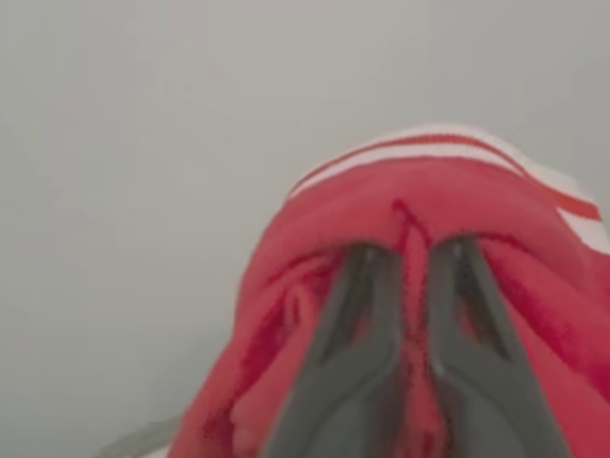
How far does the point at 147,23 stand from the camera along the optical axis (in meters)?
0.501

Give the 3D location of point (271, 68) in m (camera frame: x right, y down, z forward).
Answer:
(-0.022, -0.112, 0.520)

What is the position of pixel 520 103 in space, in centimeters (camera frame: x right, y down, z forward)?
(16.1, -9.4, 53.4)

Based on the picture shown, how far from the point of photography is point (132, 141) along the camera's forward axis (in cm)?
56.6

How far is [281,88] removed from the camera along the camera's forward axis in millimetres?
532

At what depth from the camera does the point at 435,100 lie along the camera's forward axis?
0.534m

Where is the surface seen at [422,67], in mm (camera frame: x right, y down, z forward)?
(84, -115, 517)

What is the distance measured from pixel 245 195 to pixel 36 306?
227 mm

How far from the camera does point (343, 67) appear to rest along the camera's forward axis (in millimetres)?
519

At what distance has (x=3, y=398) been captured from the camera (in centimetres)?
79.3

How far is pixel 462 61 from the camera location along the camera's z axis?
0.512 m

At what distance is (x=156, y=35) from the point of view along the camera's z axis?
50.7 centimetres

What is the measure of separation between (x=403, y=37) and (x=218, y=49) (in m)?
0.127

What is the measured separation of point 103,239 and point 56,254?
4.3cm

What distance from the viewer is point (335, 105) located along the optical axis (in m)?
0.540
